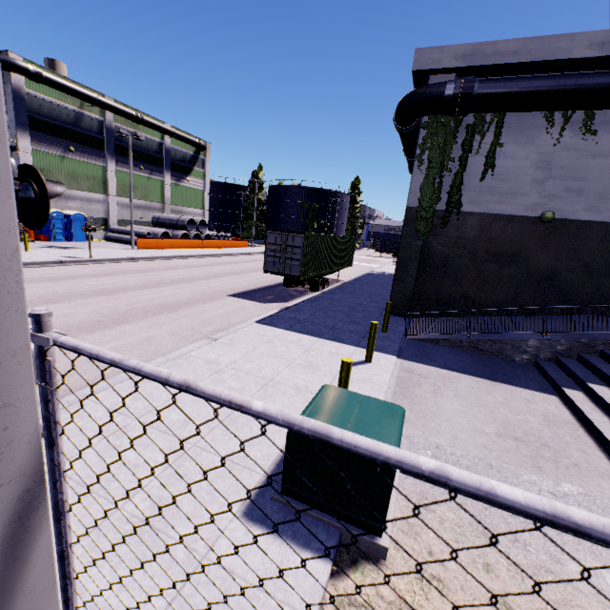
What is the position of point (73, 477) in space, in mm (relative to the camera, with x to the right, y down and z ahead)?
(-3008, 2251, 3969)

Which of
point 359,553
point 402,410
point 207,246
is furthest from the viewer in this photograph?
point 207,246

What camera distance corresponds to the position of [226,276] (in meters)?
21.2

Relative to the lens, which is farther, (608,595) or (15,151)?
(15,151)

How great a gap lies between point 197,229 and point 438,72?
3369 cm

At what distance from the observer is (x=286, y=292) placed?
1838 cm

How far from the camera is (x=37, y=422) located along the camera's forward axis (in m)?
0.91

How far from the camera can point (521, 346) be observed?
1000 cm

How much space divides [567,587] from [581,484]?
2110mm

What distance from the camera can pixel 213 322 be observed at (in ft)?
37.5

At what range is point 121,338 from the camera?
9.09m

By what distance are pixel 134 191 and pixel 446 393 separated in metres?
41.8

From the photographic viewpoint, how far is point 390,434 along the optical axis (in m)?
3.85

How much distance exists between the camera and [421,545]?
3.74m

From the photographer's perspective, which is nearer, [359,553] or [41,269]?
[359,553]

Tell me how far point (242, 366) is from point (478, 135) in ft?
42.1

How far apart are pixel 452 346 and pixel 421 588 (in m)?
8.65

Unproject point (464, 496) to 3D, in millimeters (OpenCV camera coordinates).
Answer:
(2382, 2851, 4551)

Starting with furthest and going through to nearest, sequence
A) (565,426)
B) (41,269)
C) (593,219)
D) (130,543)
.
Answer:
(41,269), (593,219), (565,426), (130,543)

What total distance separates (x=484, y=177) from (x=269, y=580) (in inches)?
570

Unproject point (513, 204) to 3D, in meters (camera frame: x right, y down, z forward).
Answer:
(8.38, -4.04, 12.27)

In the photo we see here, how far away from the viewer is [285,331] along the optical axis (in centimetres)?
1055

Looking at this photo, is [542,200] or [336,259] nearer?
[542,200]
